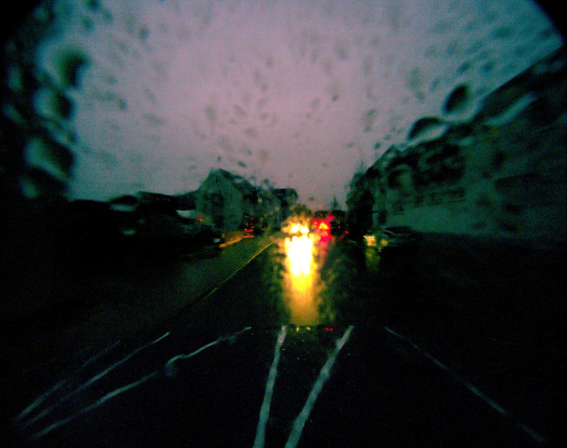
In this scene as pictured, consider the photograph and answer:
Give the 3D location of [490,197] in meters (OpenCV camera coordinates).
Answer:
(9.92, -1.37, 9.59)

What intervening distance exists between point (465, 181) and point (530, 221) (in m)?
3.81

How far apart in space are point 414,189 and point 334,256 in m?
10.6

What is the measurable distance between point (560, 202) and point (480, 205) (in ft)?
10.1

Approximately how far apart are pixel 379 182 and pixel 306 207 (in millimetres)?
52167

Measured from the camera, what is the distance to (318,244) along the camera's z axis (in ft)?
54.0

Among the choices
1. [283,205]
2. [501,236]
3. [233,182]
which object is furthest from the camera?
[283,205]

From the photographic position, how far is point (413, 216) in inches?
629

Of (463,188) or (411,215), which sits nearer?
(463,188)

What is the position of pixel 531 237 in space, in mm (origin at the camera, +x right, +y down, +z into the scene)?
(9842, 454, 7954)

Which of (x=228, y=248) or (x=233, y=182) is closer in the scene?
(x=228, y=248)

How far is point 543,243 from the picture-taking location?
24.8 ft

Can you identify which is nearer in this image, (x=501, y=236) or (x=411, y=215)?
(x=501, y=236)

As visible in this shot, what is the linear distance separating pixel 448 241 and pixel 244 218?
31955 mm

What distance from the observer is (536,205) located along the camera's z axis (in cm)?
776

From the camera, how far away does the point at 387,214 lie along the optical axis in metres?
20.5

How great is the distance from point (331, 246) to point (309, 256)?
448 centimetres

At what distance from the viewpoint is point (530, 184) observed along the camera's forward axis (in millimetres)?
8027

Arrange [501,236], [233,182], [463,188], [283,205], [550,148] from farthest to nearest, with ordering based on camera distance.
[283,205]
[233,182]
[463,188]
[501,236]
[550,148]

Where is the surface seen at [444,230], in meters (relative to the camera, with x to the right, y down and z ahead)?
(10.13, 0.27, 12.64)

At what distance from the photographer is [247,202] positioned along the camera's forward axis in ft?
130

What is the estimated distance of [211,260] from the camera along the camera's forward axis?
9154 millimetres

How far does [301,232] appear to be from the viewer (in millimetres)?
28684
